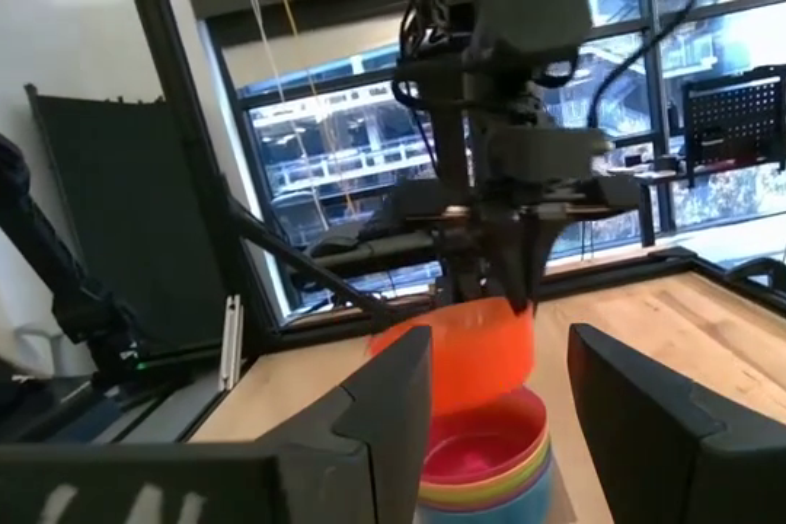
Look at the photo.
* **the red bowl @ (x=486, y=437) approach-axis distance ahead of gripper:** 219 millimeters
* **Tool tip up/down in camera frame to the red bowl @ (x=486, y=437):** down
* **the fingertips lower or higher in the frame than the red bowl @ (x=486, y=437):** higher
